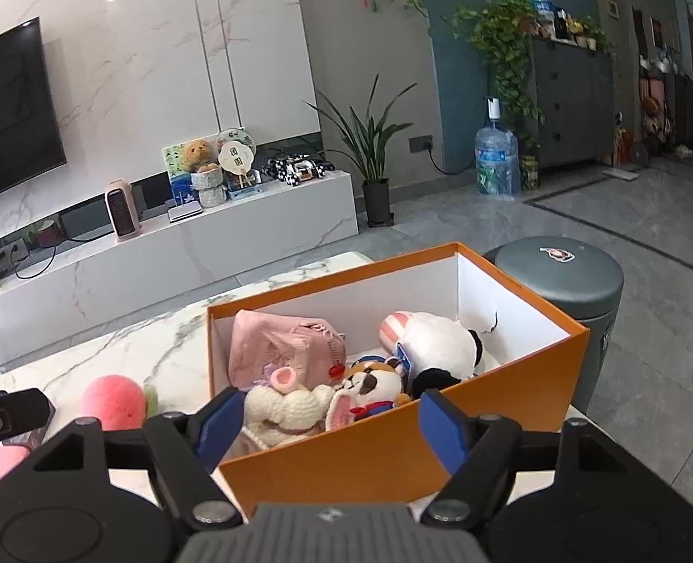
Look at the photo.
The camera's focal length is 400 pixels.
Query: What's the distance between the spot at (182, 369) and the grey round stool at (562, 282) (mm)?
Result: 584 mm
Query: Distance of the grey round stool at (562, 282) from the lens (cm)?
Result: 57.7 cm
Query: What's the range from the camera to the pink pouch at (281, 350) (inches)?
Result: 15.5 in
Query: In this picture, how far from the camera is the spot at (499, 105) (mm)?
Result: 2042 mm
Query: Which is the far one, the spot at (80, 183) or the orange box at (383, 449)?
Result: The spot at (80, 183)
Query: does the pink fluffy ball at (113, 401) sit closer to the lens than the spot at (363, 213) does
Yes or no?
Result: Yes
